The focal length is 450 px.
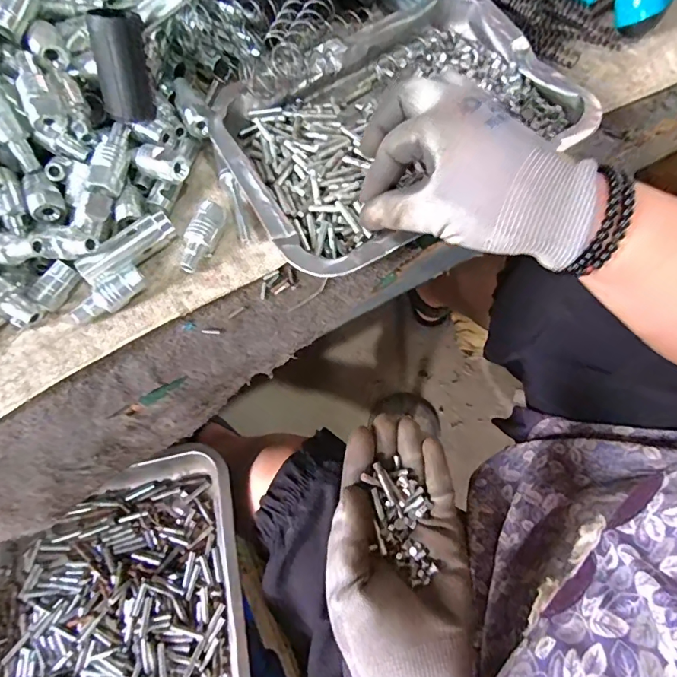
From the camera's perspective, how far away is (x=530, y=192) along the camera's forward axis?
0.229 m

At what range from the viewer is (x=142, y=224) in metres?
0.316

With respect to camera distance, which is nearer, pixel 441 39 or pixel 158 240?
pixel 158 240

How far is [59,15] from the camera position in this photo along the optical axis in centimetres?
33.7

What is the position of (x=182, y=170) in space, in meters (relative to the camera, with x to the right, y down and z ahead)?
(-0.114, -0.122, 0.326)

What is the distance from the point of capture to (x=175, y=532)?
0.418m

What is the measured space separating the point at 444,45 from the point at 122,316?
1.134 feet

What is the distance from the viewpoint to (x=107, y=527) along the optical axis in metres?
0.427

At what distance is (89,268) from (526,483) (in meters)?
0.397

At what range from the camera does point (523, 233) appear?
0.236 m

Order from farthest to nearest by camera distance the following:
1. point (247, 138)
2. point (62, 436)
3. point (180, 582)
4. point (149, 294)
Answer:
point (180, 582) → point (247, 138) → point (149, 294) → point (62, 436)

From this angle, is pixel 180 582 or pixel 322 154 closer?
pixel 322 154

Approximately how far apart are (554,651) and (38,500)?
30.7 centimetres

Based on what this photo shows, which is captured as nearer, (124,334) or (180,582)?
(124,334)

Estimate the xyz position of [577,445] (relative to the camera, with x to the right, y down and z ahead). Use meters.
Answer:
(0.211, 0.094, 0.397)

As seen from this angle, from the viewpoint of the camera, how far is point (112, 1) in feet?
1.152

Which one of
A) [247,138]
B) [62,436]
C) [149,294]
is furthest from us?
[247,138]

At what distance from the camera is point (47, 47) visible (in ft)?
1.023

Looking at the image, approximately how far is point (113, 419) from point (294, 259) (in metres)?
0.157

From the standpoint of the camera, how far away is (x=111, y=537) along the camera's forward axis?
422 mm

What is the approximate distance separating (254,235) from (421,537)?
24.0 centimetres

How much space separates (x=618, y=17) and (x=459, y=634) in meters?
0.488

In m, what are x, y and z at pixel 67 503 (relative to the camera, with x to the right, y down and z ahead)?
(-0.183, 0.111, 0.302)
